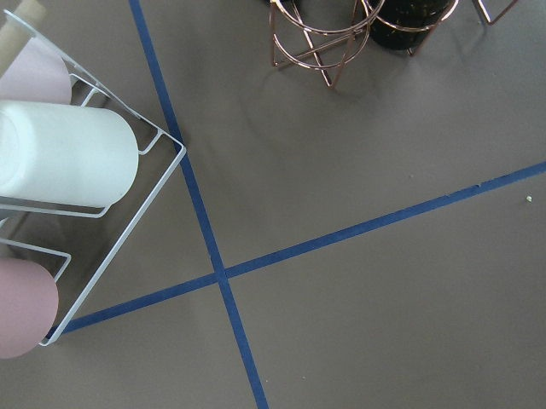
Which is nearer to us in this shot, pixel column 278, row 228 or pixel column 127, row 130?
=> Pixel column 127, row 130
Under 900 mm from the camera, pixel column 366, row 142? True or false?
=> True
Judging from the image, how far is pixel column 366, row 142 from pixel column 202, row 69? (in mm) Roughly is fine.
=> Approx. 179 mm
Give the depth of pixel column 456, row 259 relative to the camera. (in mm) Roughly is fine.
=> Approx. 386 mm
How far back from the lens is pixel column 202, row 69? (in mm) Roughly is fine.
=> Approx. 397 mm
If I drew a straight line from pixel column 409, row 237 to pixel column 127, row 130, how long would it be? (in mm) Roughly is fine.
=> Approx. 272 mm
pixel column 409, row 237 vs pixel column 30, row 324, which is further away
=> Pixel column 409, row 237
